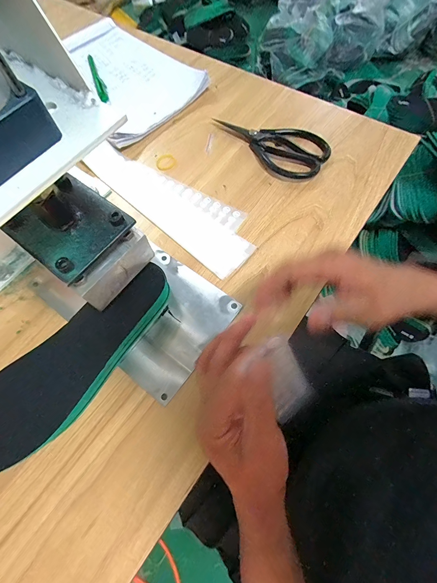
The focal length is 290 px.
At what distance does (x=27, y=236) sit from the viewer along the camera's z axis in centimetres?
24.5

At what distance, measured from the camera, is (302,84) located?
1.546 metres

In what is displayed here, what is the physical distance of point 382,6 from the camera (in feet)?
5.294

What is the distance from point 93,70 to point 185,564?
4.230ft

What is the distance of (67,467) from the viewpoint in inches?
11.49

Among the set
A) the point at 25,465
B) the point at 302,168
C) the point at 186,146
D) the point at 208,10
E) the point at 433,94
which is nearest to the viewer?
the point at 25,465

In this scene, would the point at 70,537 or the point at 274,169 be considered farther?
the point at 274,169

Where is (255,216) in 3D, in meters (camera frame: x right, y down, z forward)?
(0.051, -0.104, 0.400)

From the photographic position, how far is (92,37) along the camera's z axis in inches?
23.32

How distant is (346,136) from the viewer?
1.459 feet

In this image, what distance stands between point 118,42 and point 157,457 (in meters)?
0.733

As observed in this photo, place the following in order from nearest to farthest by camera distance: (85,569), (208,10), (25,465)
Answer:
(85,569) < (25,465) < (208,10)

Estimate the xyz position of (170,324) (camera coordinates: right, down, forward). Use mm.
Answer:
(-58, 40, 344)

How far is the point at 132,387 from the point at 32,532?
0.503 ft

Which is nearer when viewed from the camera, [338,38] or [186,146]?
[186,146]

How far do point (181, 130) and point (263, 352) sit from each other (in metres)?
0.423

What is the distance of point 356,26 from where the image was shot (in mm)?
1569

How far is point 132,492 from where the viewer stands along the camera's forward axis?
0.916 feet

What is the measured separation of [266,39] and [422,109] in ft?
3.764

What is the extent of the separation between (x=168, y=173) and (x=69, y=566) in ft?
1.538

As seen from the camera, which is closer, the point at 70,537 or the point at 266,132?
the point at 70,537

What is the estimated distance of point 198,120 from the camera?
48.7 cm

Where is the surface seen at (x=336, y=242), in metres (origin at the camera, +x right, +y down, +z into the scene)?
(0.153, -0.063, 0.373)
